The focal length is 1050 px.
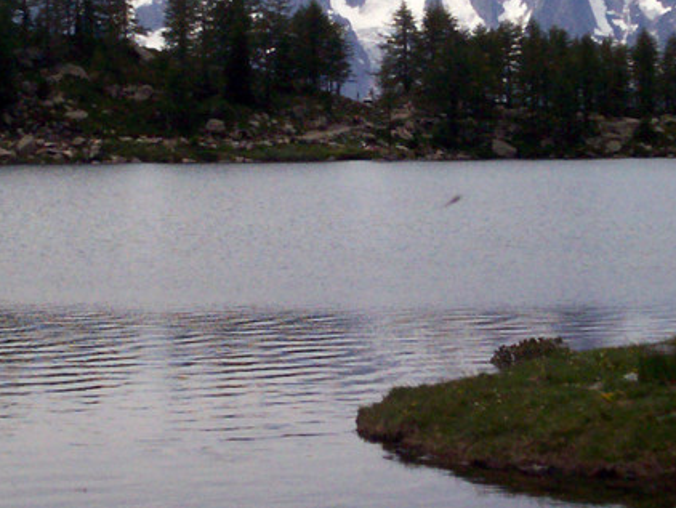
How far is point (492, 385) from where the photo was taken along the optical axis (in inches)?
1145

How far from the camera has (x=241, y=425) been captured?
28.8 meters

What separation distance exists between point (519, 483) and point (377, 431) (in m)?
4.81

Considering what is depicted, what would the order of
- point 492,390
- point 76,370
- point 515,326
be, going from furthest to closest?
point 515,326 > point 76,370 > point 492,390

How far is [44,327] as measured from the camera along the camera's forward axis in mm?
42540

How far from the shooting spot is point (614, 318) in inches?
1698

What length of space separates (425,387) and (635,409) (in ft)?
21.1

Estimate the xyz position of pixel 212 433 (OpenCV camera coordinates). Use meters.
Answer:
(-3.36, 4.79, 28.02)

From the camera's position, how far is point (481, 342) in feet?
128

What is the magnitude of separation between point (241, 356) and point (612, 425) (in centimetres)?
1556

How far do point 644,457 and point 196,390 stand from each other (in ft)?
46.5

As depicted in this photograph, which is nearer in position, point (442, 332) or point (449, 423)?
point (449, 423)

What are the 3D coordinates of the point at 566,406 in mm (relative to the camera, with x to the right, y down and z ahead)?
(5683, 3801, 26725)

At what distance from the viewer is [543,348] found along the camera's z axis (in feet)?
108

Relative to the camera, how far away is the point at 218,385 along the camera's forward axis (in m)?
33.3

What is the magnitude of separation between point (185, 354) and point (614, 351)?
15187mm

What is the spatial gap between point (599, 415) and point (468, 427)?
322 cm

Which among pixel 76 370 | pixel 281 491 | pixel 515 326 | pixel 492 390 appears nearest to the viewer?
pixel 281 491

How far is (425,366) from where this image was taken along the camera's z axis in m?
35.3

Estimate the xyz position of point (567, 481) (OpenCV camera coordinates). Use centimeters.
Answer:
(516, 512, 2413)

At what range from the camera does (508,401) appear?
91.0 feet

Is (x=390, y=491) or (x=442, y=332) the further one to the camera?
(x=442, y=332)

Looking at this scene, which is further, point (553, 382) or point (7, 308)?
point (7, 308)
